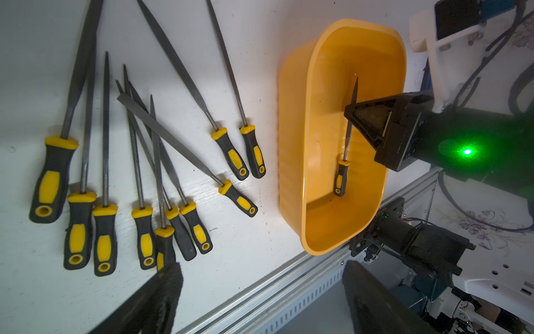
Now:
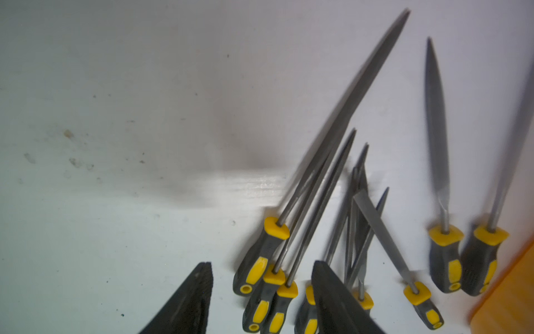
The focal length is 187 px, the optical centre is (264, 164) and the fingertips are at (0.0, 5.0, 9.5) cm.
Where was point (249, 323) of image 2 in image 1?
[68, 254]
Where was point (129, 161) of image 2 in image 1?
out of view
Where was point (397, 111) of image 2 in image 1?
[136, 39]
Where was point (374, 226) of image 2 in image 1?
[154, 127]
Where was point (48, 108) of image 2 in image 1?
out of view
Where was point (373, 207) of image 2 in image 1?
[145, 111]
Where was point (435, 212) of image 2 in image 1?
[209, 121]
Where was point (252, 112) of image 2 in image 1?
out of view
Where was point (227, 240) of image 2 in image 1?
[13, 172]
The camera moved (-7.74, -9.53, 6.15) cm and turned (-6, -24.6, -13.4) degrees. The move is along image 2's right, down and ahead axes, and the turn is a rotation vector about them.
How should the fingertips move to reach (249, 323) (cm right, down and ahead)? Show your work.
In image 1: (68, 254)
Lens distortion: small
With the camera's turn undone = (68, 254) rotated by (6, 24.6, 13.4) degrees = (184, 185)
Parallax in y = 185 - 323 = -138 px
Pixels from centre = 185 - 164 = 21 px
Depth = (focal length × move down - pixels from centre × move ahead) / parallax = (187 × (-9.53) - 21 × 6.15) / (-138) = (-1782.11 - 129.15) / (-138) = -1911.26 / (-138) = 13.8 cm
Right of the camera ≈ -1.0 cm
Down from the camera ≈ 11.0 cm
From the fingertips = (right, down, depth) - fingertips = (-1.0, 11.0, 13.8) - (0.0, 5.0, 9.5) = (-1.0, 6.0, 4.3) cm
Between the fingers? no
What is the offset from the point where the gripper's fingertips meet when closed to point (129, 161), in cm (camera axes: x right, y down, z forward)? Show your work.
In image 1: out of view, so can't triangulate
Depth ≈ 10.1 cm
Right of the camera = (x - centre x) × depth / focal length = (129 - 264) × 10.1 / 187 = -7.3 cm
Down from the camera = (y - centre y) × depth / focal length = (161 - 164) × 10.1 / 187 = -0.2 cm
From the fingertips = (right, down, depth) - fingertips = (-7.3, -0.2, 10.1) - (0.0, 5.0, 9.5) = (-7.3, -5.2, 0.6) cm
Between the fingers? no
